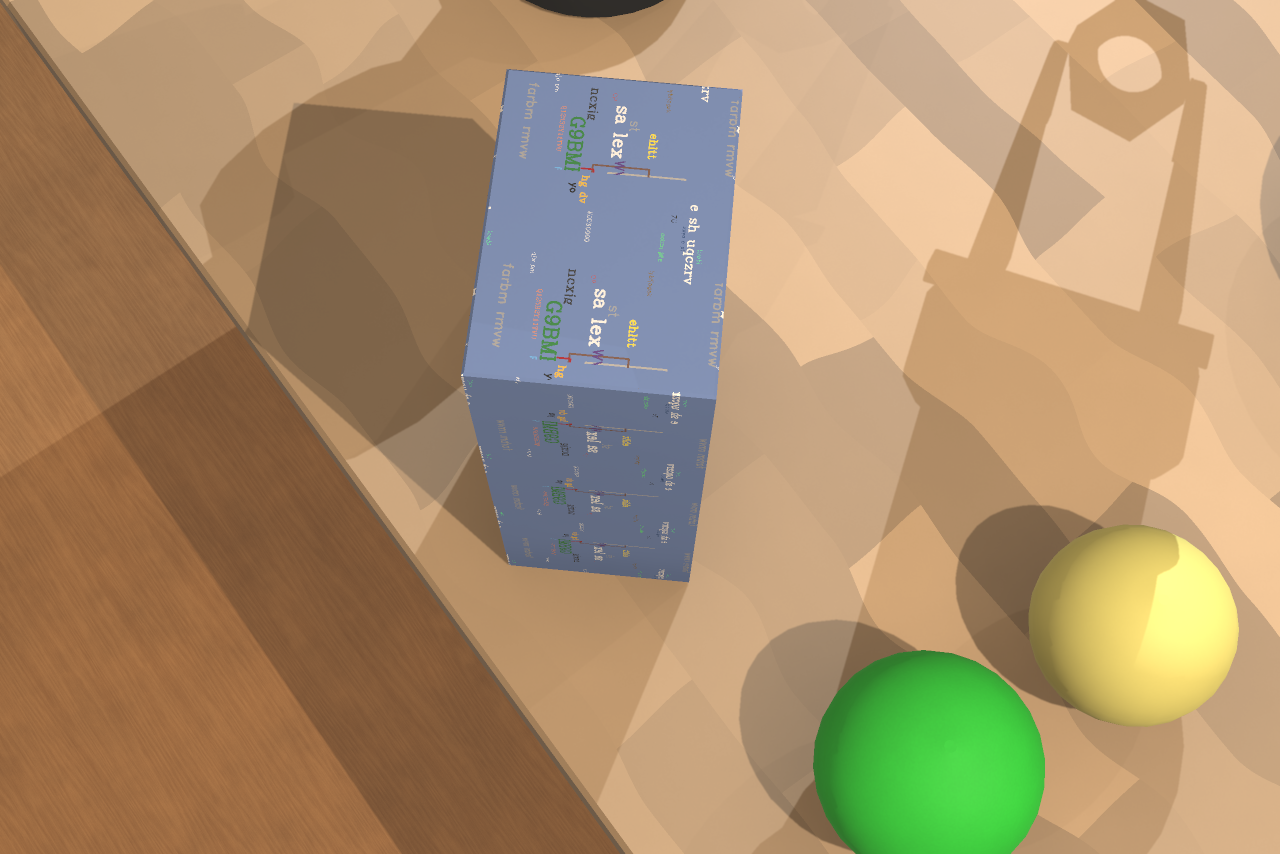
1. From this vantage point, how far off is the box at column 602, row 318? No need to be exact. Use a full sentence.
The camera is separated from the box at column 602, row 318 by 396 mm.
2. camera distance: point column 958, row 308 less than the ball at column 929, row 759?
no
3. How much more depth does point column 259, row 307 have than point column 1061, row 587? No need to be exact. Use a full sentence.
Behind point column 1061, row 587, at a greater camera distance, sits point column 259, row 307, by 89 mm.
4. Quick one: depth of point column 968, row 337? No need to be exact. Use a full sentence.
From where the picture was taken, point column 968, row 337 is about 589 mm away.
